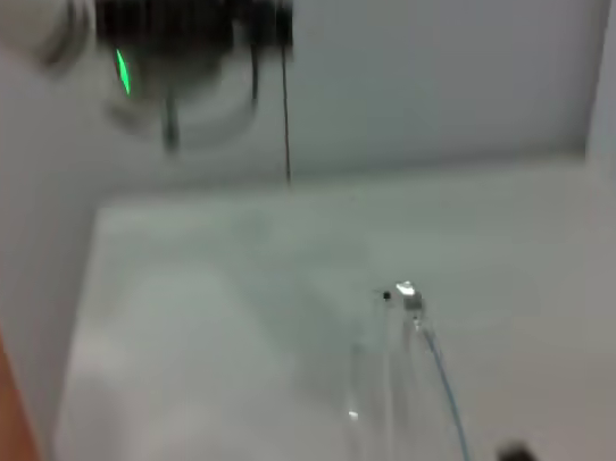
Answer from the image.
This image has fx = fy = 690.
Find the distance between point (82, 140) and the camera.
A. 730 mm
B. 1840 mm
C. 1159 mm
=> A
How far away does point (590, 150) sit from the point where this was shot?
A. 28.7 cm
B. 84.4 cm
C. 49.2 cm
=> B
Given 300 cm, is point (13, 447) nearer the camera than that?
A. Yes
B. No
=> A
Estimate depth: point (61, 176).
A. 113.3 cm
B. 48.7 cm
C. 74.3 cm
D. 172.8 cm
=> C
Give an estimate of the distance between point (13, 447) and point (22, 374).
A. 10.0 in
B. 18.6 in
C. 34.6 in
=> B
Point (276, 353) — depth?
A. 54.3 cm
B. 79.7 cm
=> A
